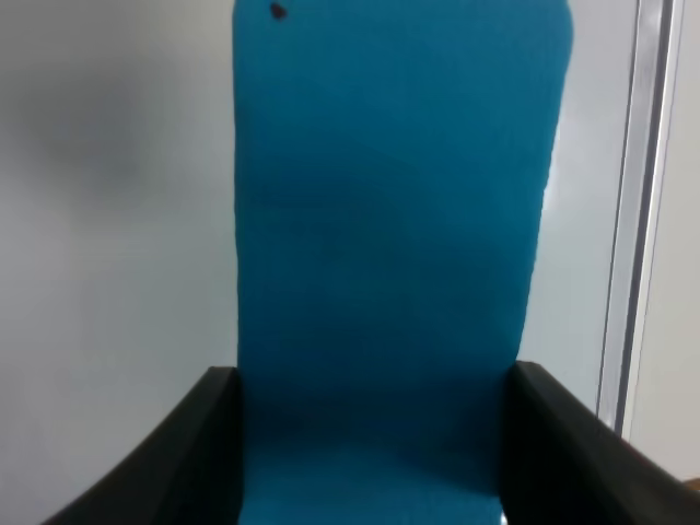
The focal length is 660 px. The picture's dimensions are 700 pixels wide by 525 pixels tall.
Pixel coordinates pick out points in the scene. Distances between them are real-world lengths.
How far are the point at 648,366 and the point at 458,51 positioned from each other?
0.820 ft

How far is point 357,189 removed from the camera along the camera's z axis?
10.2 cm

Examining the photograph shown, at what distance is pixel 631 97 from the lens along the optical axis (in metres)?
0.254

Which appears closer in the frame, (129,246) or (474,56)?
(474,56)

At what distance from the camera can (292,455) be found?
0.370 feet

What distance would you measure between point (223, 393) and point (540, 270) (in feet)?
0.646

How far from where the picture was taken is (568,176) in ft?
0.854

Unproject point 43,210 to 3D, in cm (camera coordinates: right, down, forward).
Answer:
(-10.4, -1.9, 22.8)

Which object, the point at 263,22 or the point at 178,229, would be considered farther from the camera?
the point at 178,229

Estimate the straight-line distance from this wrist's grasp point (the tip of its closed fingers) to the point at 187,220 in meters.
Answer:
0.142

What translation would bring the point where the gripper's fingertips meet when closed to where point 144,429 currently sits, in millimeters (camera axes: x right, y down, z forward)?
(-85, 34, 145)

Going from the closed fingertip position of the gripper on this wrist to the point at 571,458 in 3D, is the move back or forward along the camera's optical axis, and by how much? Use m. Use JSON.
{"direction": "back", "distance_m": 0.033}

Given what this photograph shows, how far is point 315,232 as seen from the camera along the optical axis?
104 millimetres

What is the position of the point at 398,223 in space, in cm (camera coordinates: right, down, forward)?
(0.8, -0.7, 10.4)

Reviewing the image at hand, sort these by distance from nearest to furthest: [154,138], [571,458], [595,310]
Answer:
[571,458] < [154,138] < [595,310]

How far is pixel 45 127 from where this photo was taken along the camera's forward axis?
219 mm

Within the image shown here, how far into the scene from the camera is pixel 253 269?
4.12 inches

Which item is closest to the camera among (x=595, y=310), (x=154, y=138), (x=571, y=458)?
(x=571, y=458)

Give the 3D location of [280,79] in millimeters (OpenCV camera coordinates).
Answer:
(-10, -27, 97)

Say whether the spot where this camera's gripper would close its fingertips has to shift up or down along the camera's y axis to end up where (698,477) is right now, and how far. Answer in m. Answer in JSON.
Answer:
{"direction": "down", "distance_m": 0.075}

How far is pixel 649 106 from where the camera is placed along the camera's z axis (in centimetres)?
25.8

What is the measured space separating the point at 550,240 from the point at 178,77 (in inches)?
6.13

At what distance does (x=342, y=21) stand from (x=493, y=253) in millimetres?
42

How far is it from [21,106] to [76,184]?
0.029 metres

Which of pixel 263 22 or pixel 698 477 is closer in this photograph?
pixel 263 22

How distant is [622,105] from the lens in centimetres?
25.4
